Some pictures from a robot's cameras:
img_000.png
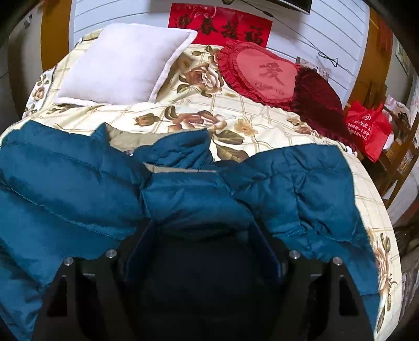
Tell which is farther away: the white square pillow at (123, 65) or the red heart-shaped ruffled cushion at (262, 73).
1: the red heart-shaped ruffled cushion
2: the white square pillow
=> 1: the red heart-shaped ruffled cushion
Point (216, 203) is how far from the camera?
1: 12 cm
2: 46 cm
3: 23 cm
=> 1: 12 cm
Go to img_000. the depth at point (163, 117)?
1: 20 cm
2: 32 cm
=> 2: 32 cm
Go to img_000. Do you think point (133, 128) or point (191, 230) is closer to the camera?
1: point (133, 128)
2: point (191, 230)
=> 2: point (191, 230)
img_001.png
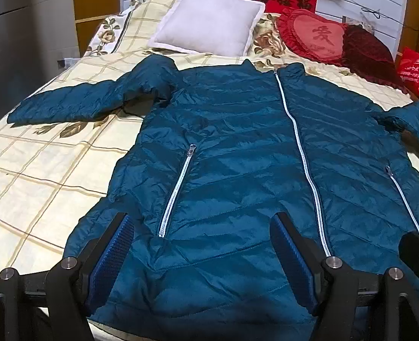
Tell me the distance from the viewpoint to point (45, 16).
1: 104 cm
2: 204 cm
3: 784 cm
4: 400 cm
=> 1: 104 cm
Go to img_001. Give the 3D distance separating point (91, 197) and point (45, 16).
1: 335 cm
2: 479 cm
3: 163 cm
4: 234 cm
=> 3: 163 cm
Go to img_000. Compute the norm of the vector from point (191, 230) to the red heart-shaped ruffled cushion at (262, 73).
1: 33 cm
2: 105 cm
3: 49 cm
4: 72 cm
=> 4: 72 cm
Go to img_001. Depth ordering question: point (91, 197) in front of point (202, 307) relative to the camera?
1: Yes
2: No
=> 2: No
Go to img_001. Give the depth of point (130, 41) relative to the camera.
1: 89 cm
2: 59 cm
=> 1: 89 cm
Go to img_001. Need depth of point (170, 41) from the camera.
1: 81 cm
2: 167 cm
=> 1: 81 cm
